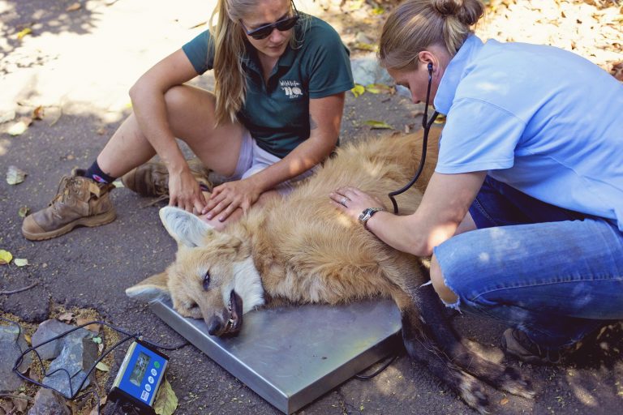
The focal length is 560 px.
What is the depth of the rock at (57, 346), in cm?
330.3
